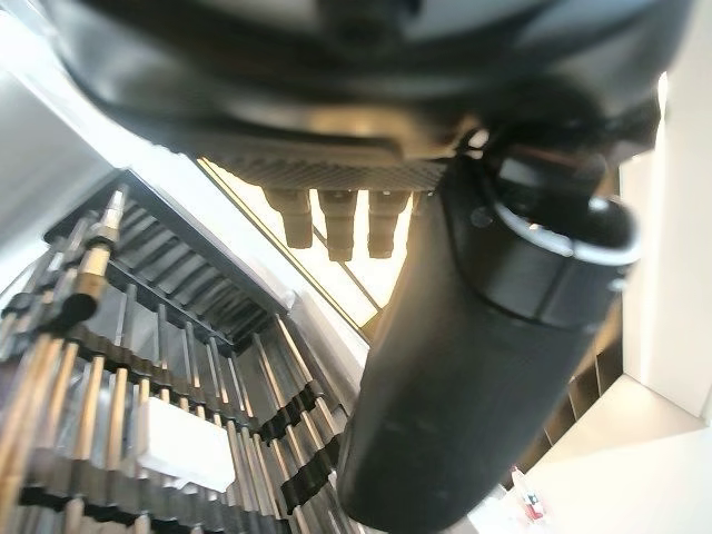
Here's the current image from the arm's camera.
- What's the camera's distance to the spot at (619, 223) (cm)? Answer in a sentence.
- The distance between the lens and the spot at (619, 223) is 4.4 centimeters.
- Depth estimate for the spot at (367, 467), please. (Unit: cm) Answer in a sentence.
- The distance between the lens and the spot at (367, 467) is 7.2 centimeters.
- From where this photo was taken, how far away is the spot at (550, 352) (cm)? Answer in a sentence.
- The distance from the camera to the spot at (550, 352) is 4.9 centimeters.
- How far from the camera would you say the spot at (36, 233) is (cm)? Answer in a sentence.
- The spot at (36, 233) sits 24.3 centimeters from the camera.
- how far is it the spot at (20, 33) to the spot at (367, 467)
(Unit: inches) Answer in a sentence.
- Taking depth into account, the spot at (20, 33) and the spot at (367, 467) are 14.3 inches apart.
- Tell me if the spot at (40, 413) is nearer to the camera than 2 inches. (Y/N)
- N.
